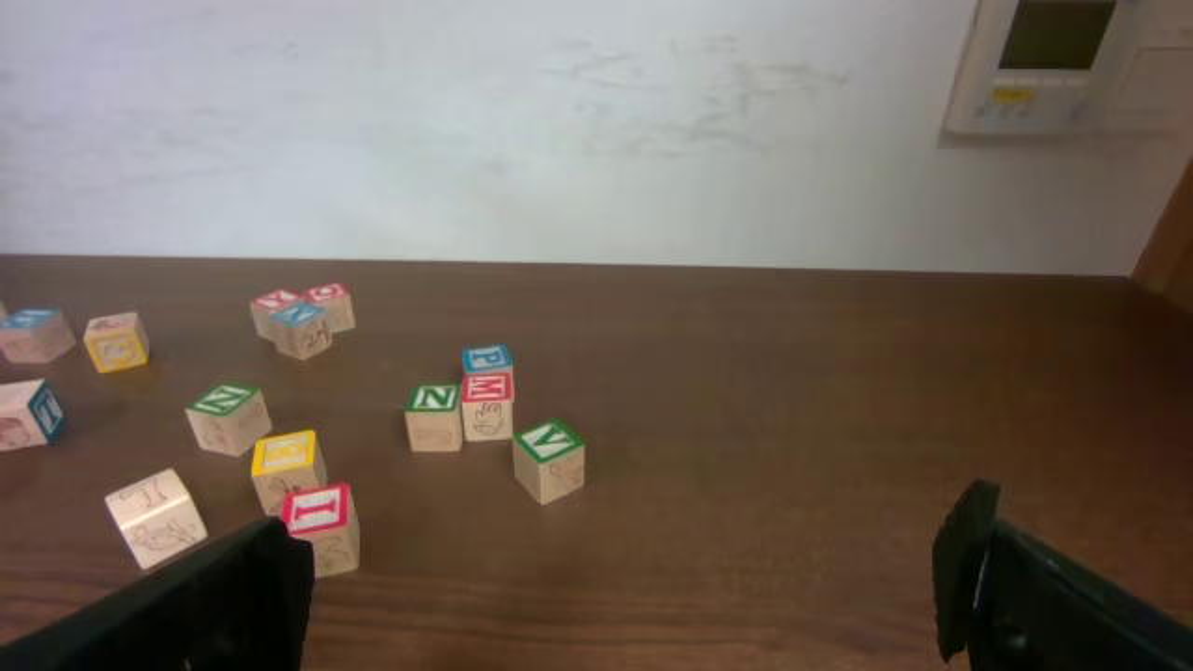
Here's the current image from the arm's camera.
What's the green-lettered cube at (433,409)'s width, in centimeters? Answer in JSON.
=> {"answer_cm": 3.1}
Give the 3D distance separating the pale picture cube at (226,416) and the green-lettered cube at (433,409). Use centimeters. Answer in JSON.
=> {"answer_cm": 11.9}
